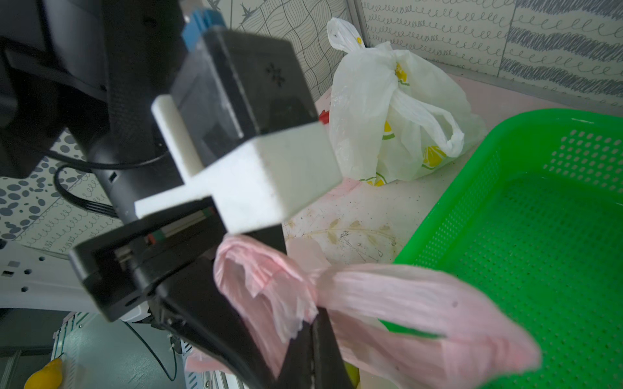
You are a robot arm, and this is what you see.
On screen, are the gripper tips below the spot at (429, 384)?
No.

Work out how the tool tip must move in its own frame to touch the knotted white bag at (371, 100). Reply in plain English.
3.5 inches to the right, 2.2 inches up and 10.9 inches forward in the hand's frame.

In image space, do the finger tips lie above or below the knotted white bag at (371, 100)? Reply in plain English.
The finger tips appear below the knotted white bag at (371, 100) in the image.

